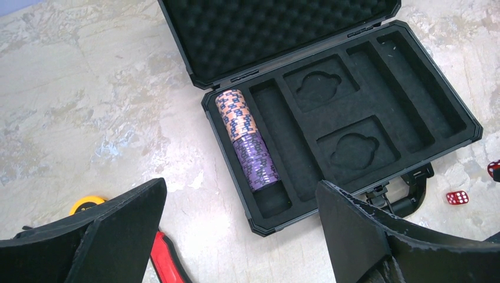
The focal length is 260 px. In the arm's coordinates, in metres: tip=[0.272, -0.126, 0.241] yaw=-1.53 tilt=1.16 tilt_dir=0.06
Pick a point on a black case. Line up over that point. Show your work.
Black case: at (361, 113)
Going straight down, the gripper lands at: (254, 207)
Error right in the image ≈ 0.147 m
Error up in the image ≈ 0.124 m
Image right, in the arm's axes = (cos(yaw), sin(yaw)) = (cos(-1.53), sin(-1.53)) = (0.041, -0.999)
Image up, in the arm's axes = (-sin(yaw), cos(yaw)) = (0.999, 0.041)
Move = error right · image right + error up · image up = 0.147 · (0.041, -0.999) + 0.124 · (0.999, 0.041) = (0.130, -0.142) m
Goal = tip + move = (0.272, -0.126) + (0.130, -0.142) = (0.402, -0.268) m
Distance to move = √(0.130² + (-0.142)²) = 0.193 m
Lined up already (within 0.02 m)? 0.193 ≥ 0.02, so no
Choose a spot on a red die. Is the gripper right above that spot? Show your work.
Red die: at (457, 197)
Going straight down, the gripper lands at: (254, 207)
Error right in the image ≈ 0.279 m
Error up in the image ≈ 0.015 m
Image right, in the arm's axes = (cos(yaw), sin(yaw)) = (cos(-1.53), sin(-1.53)) = (0.041, -0.999)
Image up, in the arm's axes = (-sin(yaw), cos(yaw)) = (0.999, 0.041)
Move = error right · image right + error up · image up = 0.279 · (0.041, -0.999) + 0.015 · (0.999, 0.041) = (0.026, -0.278) m
Goal = tip + move = (0.272, -0.126) + (0.026, -0.278) = (0.298, -0.404) m
Distance to move = √(0.026² + (-0.278)²) = 0.279 m
Lined up (within 0.02 m)? 0.279 ≥ 0.02, so no
